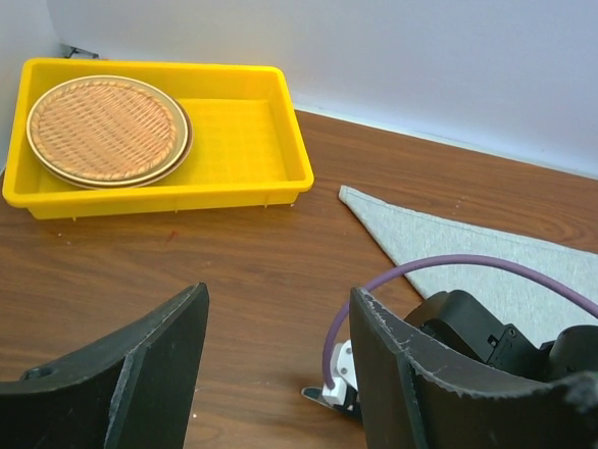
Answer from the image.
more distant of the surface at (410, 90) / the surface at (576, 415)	The surface at (410, 90).
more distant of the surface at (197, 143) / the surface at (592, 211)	The surface at (592, 211).
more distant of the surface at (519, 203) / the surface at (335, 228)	The surface at (519, 203).
